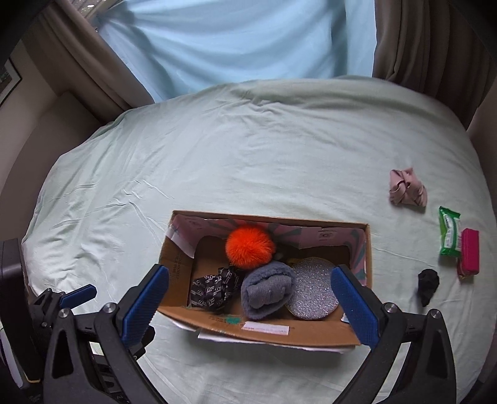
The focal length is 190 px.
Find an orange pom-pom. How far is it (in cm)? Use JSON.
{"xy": [250, 247], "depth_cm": 26.8}
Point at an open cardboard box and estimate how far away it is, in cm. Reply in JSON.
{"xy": [311, 337], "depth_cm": 19.9}
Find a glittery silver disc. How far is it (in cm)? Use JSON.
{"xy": [314, 289], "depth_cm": 28.0}
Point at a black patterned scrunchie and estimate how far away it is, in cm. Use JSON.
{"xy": [214, 289], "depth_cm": 28.2}
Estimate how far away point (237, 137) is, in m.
0.483
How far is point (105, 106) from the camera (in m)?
0.730
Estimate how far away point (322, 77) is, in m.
0.686
